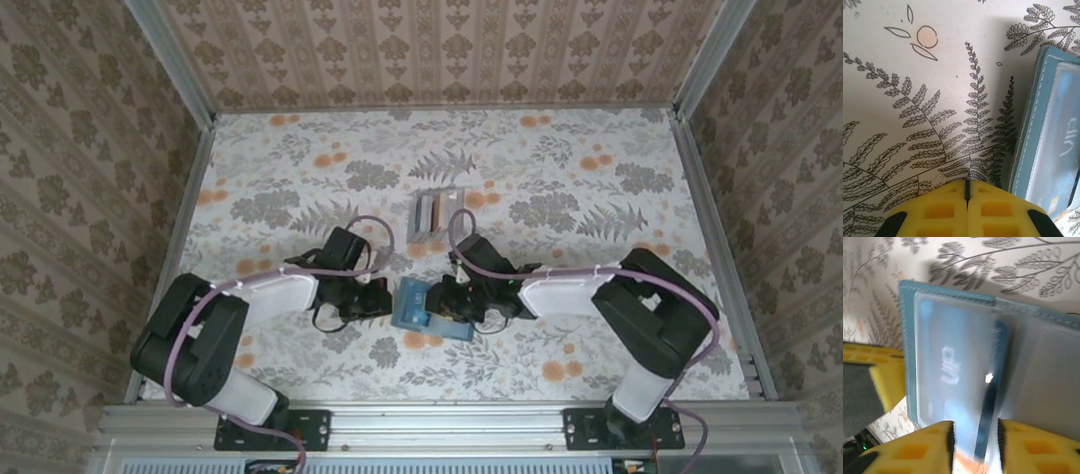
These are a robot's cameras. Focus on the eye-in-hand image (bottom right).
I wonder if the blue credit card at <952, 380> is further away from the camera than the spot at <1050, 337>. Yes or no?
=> Yes
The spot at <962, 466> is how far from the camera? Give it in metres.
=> I'd estimate 0.155 metres.
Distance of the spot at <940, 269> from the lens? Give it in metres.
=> Close to 0.111 metres.
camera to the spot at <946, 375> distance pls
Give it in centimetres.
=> I'd estimate 10.5 centimetres.
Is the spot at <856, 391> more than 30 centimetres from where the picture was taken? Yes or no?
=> No
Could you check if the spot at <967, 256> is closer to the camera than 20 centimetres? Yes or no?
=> Yes
